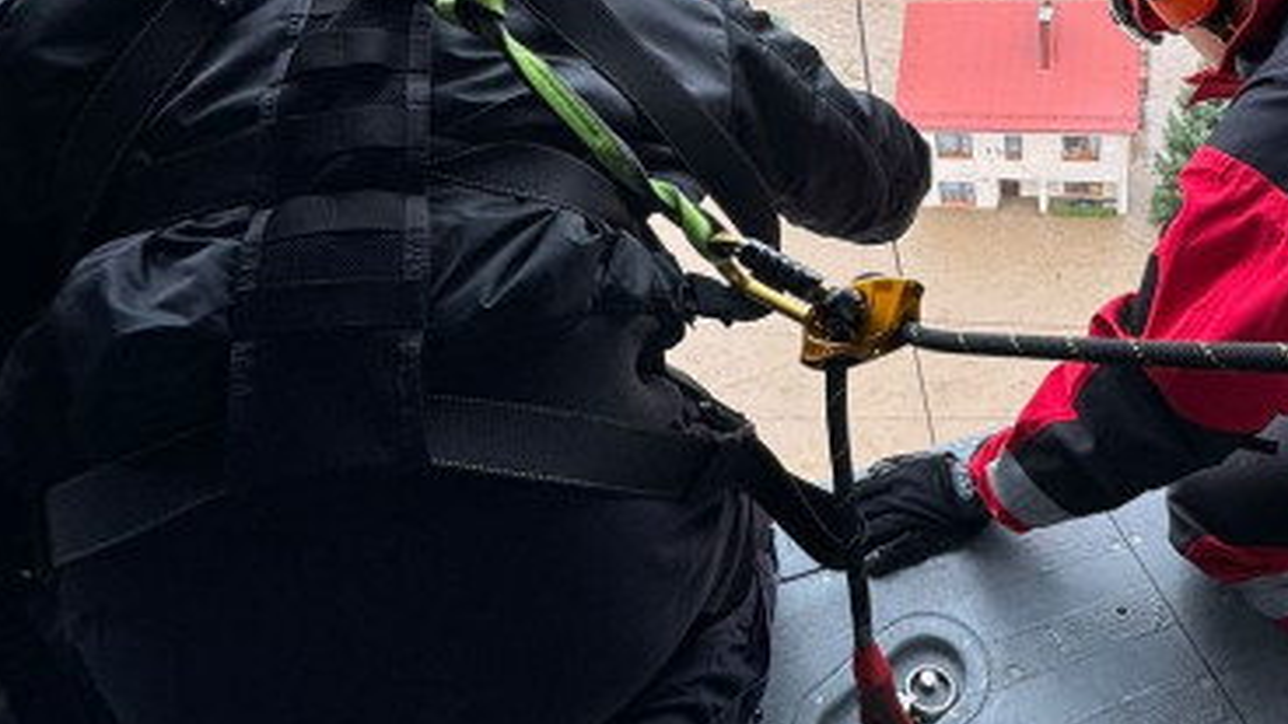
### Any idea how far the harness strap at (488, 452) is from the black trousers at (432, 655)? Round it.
Estimated: 5 inches.

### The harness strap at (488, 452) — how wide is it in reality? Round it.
Maybe 2 inches.

